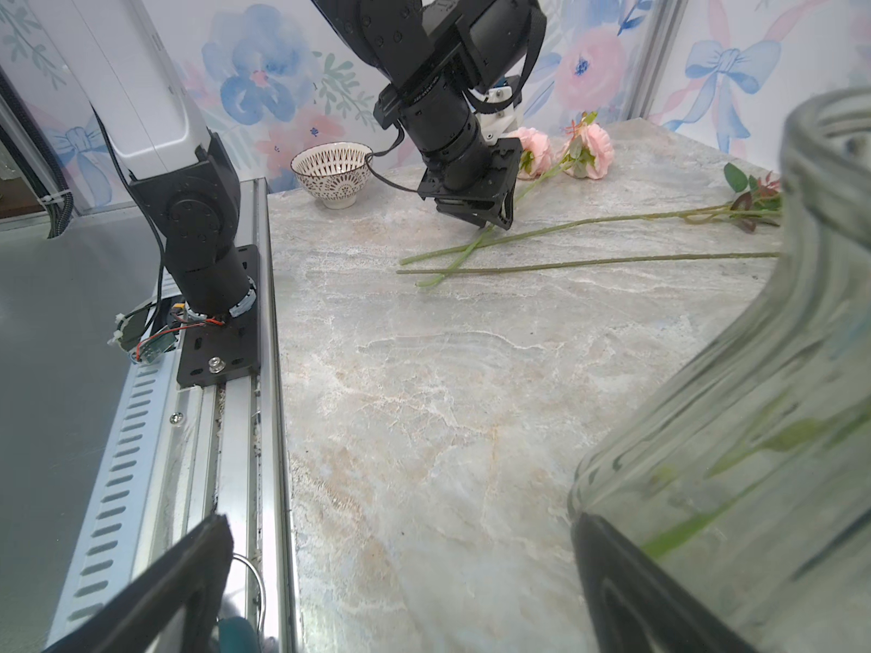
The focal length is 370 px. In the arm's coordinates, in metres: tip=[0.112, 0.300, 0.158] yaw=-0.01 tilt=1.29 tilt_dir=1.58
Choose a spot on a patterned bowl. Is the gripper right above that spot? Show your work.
Patterned bowl: at (331, 178)
Spot straight below the gripper: (414, 645)
Offset right in the image ≈ -0.092 m
Offset up in the image ≈ 0.428 m
Image right, in the arm's axes = (cos(yaw), sin(yaw)) = (cos(-0.01), sin(-0.01)) = (1.000, -0.010)
Image up, in the arm's axes = (-sin(yaw), cos(yaw)) = (0.010, 1.000)
Move = offset right × image right + offset up × image up = -0.092 × (1.000, -0.010) + 0.428 × (0.010, 1.000) = (-0.088, 0.429) m
New position = tip + move = (0.112, 0.300) + (-0.088, 0.429) = (0.024, 0.729) m
Length of the move = √((-0.088)² + 0.429²) = 0.438 m
Lined up (within 0.02 m)? 0.438 ≥ 0.02, so no
